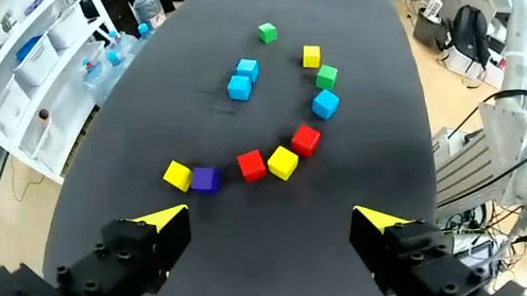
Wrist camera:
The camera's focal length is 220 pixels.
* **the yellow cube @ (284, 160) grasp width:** 3.4cm
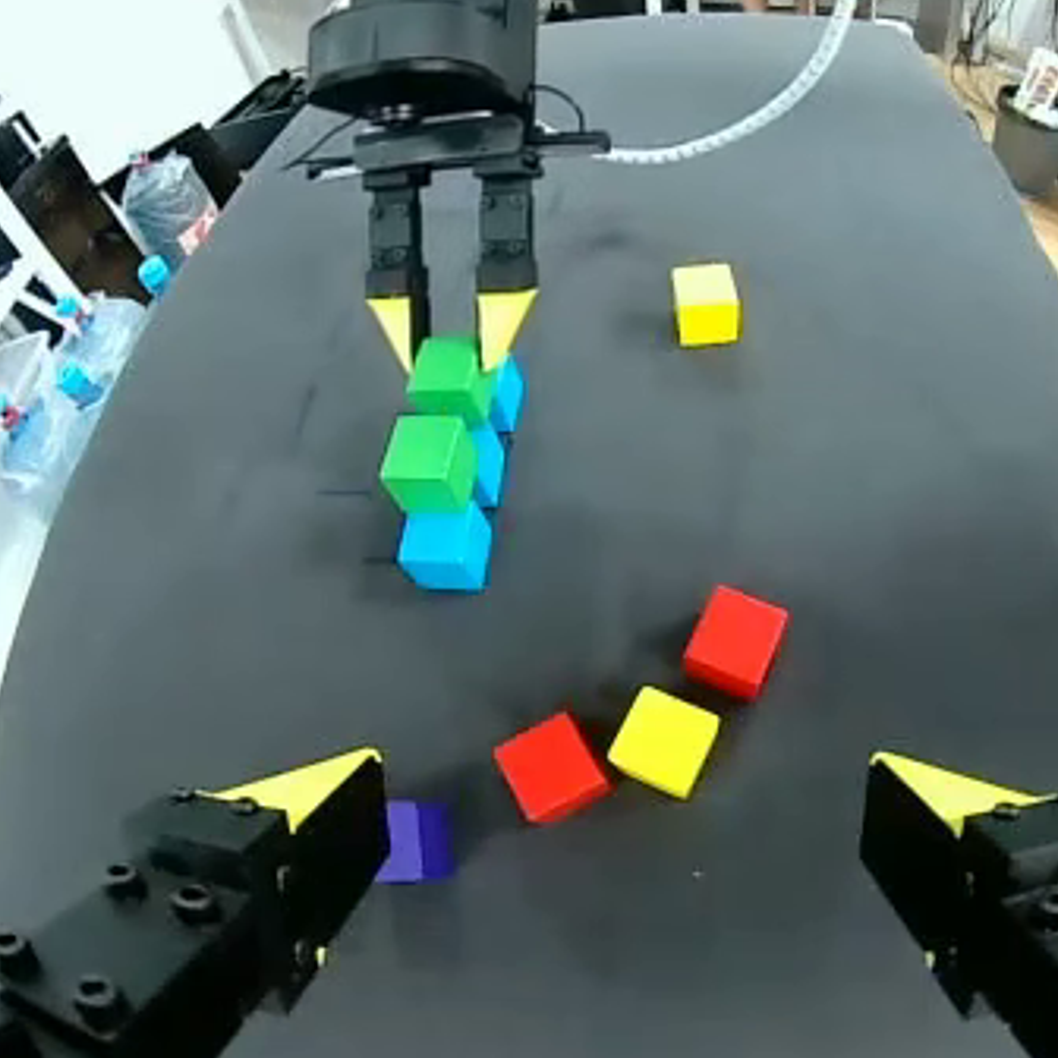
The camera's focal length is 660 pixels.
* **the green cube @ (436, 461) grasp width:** 3.9cm
